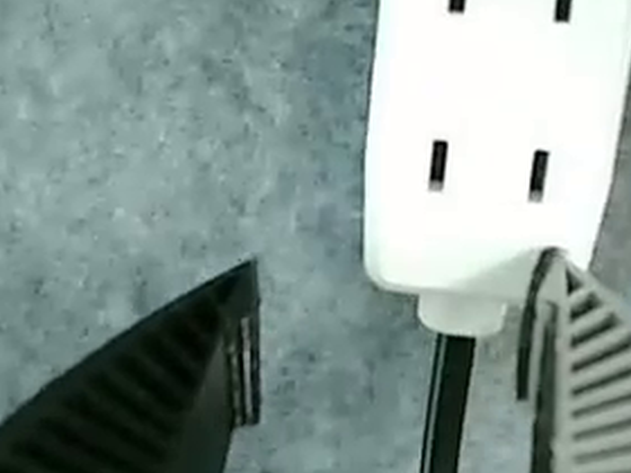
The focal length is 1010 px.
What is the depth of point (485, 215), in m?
0.124
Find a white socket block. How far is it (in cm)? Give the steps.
Location: (505, 97)
Endpoints: (371, 85), (622, 112)
Size in the image = √((622 − 371)² + (112 − 85)²) = 252 px
Real size ≈ 2.9 cm
Distance = focal length × real size / size in the image = 1010 × 2.9 / 252 = 11.6 cm
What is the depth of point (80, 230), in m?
0.163
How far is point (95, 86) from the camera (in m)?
0.154
